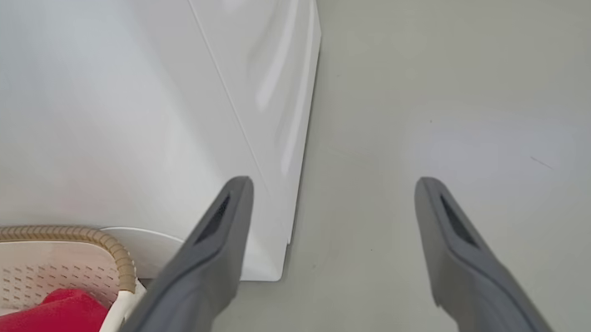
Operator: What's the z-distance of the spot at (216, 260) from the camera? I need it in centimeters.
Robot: 8.2 centimeters.
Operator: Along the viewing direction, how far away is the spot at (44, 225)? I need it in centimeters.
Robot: 35.4 centimeters.
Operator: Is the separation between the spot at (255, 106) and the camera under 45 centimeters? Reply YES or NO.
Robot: YES.
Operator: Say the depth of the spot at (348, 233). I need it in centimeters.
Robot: 45.5 centimeters.
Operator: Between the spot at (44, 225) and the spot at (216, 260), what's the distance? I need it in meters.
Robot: 0.336 meters.
